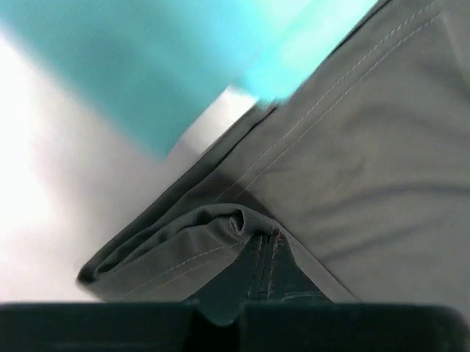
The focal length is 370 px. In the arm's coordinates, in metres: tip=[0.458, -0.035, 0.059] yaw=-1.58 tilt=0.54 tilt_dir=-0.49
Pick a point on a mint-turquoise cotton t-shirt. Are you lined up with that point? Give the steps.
Mint-turquoise cotton t-shirt: at (158, 37)
Going straight down, the gripper lands at: (249, 197)
Offset right in the image ≈ -0.033 m
Offset up in the image ≈ 0.076 m
Image right, in the arm's axes = (cos(yaw), sin(yaw)) = (cos(-1.58), sin(-1.58)) = (-0.009, -1.000)
Image up, in the arm's axes = (-sin(yaw), cos(yaw)) = (1.000, -0.009)
Move = offset right · image right + offset up · image up = -0.033 · (-0.009, -1.000) + 0.076 · (1.000, -0.009) = (0.076, 0.032) m
Target = tip + move = (0.458, -0.035) + (0.076, 0.032) = (0.534, -0.003) m
Length of the move = √(0.076² + 0.032²) = 0.082 m
Lined up (within 0.02 m)? 0.082 ≥ 0.02, so no
